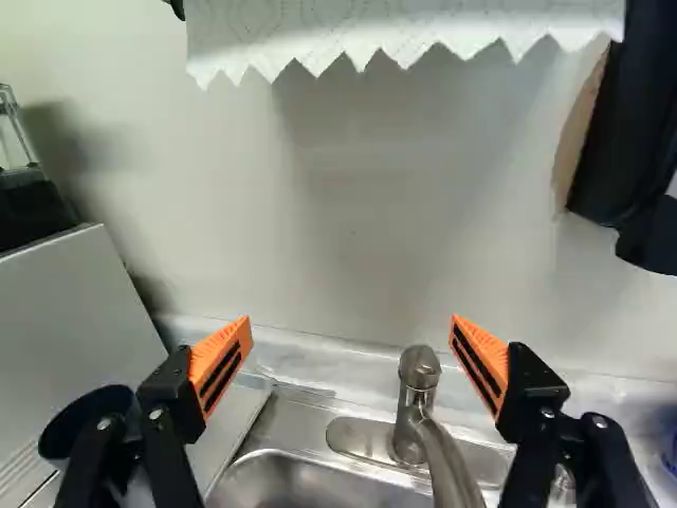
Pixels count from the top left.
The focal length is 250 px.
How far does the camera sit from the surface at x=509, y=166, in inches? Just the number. 10.8
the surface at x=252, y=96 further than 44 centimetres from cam no
